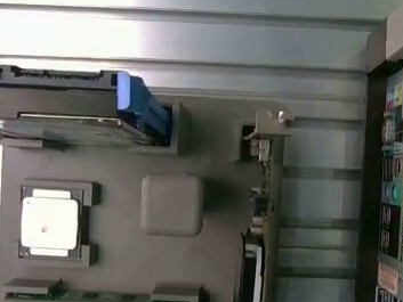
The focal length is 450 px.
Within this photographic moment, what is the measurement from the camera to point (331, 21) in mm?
358

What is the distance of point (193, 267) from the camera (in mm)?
348

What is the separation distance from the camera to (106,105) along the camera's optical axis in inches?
8.08

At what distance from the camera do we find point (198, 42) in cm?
36.4

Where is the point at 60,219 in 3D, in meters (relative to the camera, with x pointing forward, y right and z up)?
(0.340, -0.104, -0.051)

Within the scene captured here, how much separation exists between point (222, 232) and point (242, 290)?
80 millimetres

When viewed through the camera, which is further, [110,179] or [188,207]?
[110,179]

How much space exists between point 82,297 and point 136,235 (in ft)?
0.199

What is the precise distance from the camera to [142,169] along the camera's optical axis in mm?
352

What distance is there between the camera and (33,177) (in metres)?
0.357

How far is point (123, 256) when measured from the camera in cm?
35.1

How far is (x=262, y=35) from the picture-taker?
0.361 metres

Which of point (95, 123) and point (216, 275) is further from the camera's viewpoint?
point (216, 275)

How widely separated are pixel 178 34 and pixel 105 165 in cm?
11.8

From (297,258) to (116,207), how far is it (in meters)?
0.148

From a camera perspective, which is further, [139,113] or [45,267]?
[45,267]

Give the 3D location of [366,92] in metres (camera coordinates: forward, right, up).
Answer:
(0.340, 0.126, 0.044)
